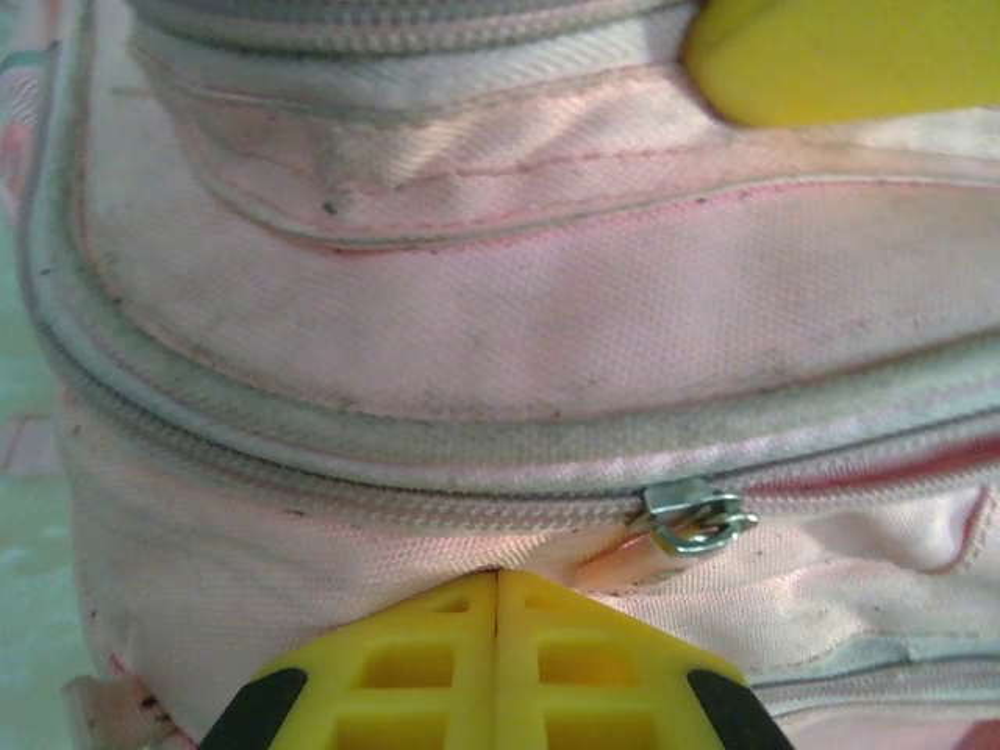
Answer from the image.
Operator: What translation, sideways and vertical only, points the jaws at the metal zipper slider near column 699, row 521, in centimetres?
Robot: 2.4 cm to the right, 2.4 cm up
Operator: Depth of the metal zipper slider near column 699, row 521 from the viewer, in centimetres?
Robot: 7.4 cm
